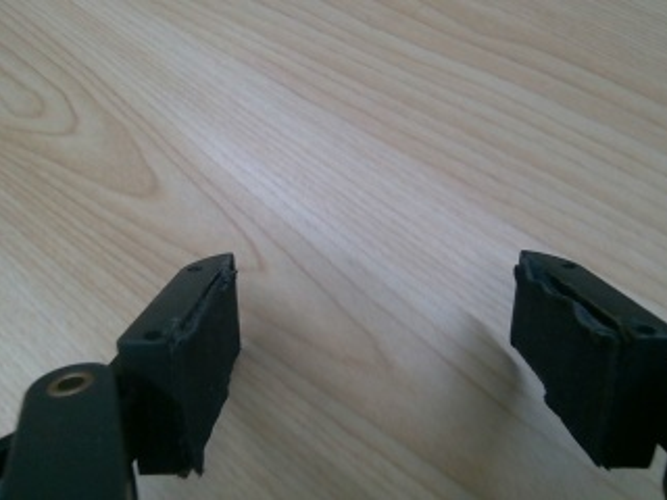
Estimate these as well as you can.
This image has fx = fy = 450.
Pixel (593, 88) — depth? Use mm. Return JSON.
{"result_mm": 154}
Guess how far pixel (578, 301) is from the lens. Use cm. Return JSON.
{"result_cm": 7.3}
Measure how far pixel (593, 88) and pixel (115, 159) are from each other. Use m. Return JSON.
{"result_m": 0.157}
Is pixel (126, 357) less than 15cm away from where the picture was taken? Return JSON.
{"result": true}
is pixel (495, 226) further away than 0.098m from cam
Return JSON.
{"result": true}
